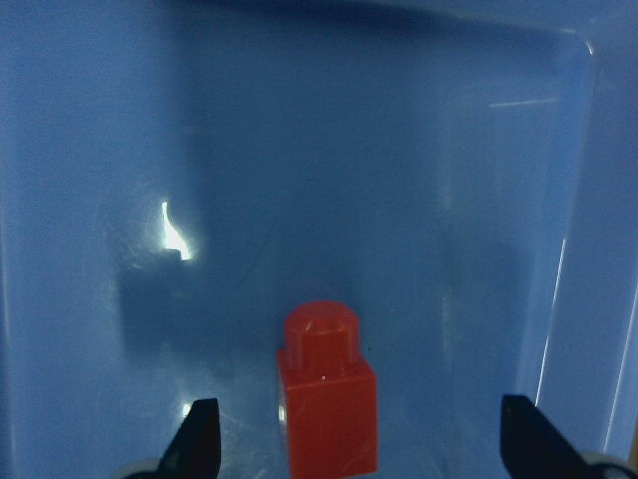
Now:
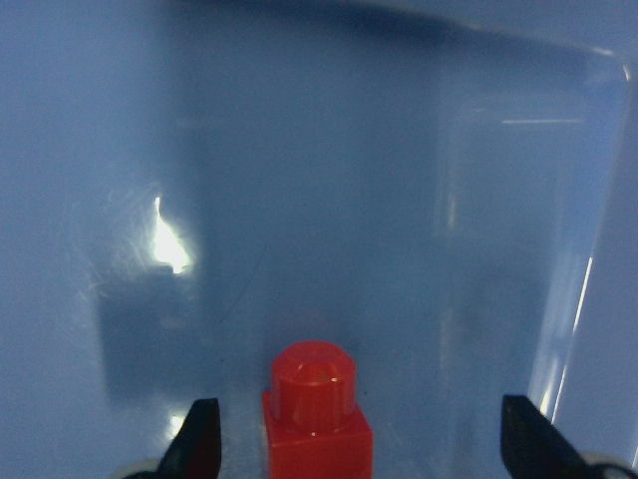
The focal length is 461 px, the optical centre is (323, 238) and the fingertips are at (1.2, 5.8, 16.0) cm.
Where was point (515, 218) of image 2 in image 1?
[501, 192]
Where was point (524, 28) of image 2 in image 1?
[500, 13]
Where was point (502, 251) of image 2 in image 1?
[490, 222]
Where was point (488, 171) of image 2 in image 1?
[476, 150]
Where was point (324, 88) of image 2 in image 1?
[321, 80]
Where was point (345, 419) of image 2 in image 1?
[351, 365]
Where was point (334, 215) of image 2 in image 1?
[334, 190]
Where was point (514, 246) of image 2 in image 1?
[500, 218]
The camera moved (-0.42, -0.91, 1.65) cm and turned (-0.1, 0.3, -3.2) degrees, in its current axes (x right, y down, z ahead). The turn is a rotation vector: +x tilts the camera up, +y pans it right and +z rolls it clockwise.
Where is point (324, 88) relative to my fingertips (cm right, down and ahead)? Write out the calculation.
Match in image 1: (321, 80)
Lens distortion: too large to triangulate
Estimated depth ≈ 14.4 cm
Right of the camera = (x − centre x) × depth / focal length = (324 − 323) × 14.4 / 461 = 0.0 cm
Down from the camera = (y − centre y) × depth / focal length = (88 − 238) × 14.4 / 461 = -4.7 cm
Offset = (right, down, depth) − fingertips = (0.0, -4.7, 14.4) − (1.2, 5.8, 16.0) = (-1.2, -10.5, -1.6) cm
Is that point where the fingertips would close? no
